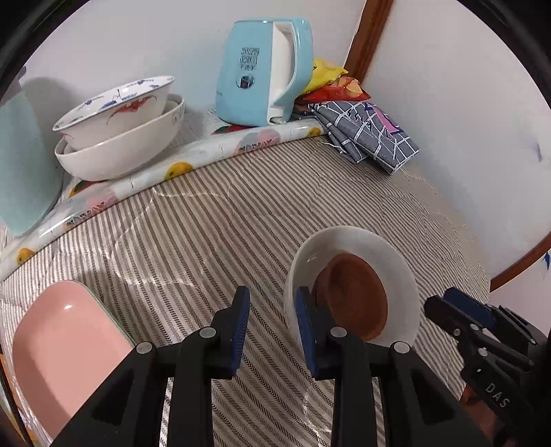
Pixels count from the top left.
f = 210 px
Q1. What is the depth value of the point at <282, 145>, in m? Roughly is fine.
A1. 0.33 m

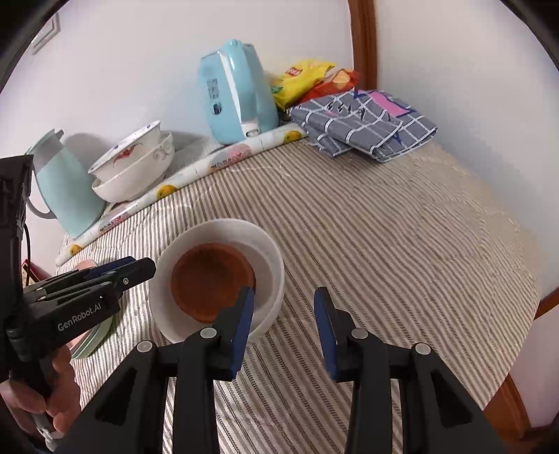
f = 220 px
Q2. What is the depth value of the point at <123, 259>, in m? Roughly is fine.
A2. 0.17 m

